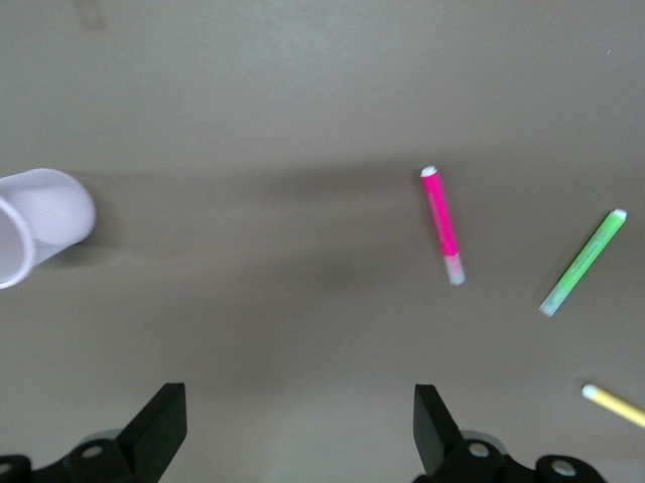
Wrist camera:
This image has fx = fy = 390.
Swiping the pale pink cup toward the gripper: right or left, from the camera's view? Answer: Right
If someone slid the pale pink cup farther out on the gripper's same side, would it move left or right as seen by the camera? Answer: Left
